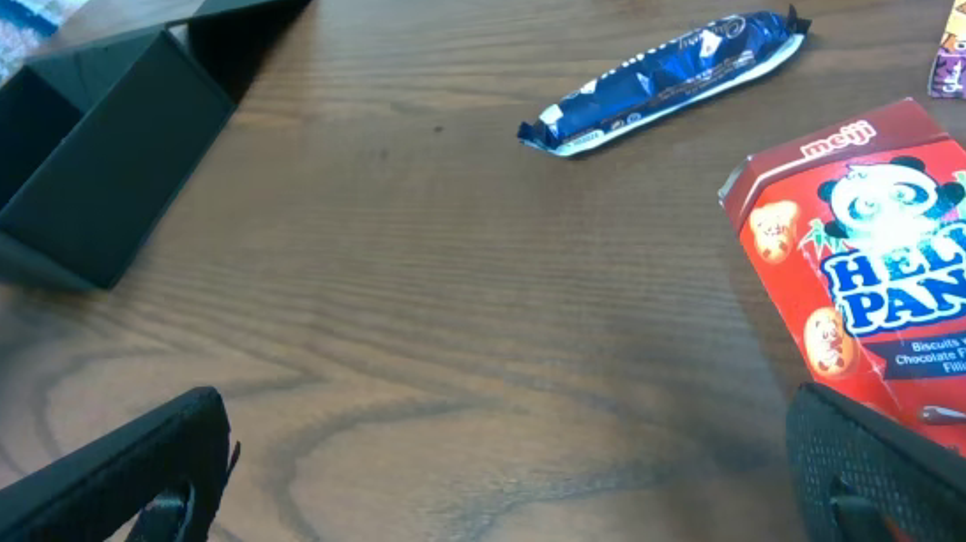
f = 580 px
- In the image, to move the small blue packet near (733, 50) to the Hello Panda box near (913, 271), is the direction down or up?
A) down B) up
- A)
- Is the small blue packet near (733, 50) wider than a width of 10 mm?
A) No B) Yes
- B)
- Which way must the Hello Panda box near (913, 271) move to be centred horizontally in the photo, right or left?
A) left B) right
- A)
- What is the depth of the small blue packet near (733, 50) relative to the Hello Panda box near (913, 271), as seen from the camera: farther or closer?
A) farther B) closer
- A)
